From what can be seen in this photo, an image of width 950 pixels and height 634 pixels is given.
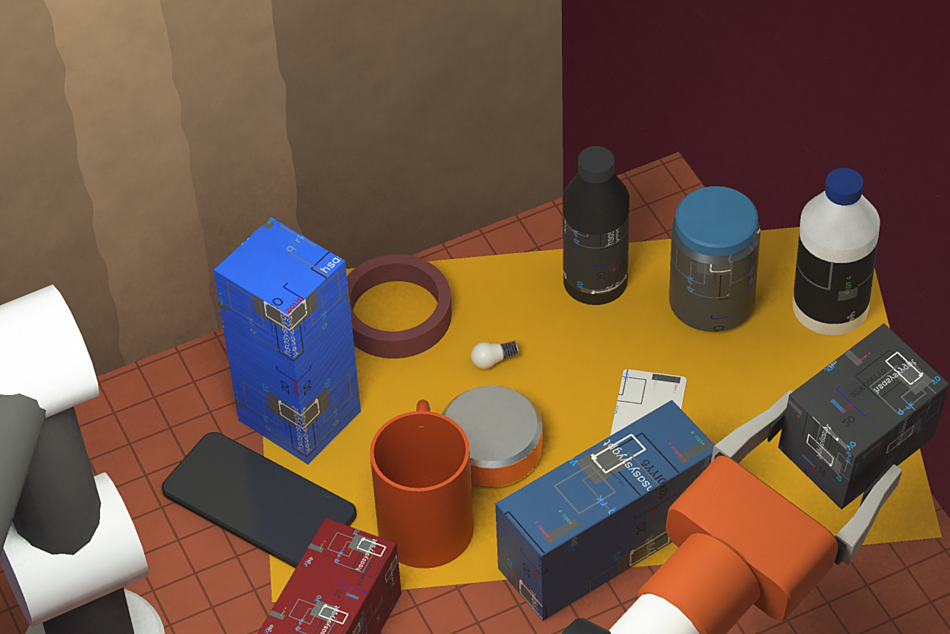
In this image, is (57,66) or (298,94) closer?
(57,66)

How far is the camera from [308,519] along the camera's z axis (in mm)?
2163

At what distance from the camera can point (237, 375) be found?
7.162 feet

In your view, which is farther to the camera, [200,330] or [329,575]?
[200,330]

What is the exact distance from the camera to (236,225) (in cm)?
261.5

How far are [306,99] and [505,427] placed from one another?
1.628 ft

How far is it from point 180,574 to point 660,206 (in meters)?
0.56

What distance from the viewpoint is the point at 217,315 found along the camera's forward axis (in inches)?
106.30

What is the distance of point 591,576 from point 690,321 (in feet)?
0.92

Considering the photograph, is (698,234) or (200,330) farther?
(200,330)

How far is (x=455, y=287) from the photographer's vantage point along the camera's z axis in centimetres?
232.4

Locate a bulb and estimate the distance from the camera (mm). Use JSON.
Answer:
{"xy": [493, 353], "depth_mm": 2252}

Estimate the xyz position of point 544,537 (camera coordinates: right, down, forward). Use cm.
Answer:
(5.3, 16.9, 204.3)

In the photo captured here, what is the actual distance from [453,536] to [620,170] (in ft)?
5.17

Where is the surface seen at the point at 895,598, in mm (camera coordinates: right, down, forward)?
(333, 223, 2107)

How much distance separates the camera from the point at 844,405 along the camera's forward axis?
1.96 m

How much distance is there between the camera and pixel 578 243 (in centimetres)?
225.0

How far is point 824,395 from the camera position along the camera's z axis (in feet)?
6.44
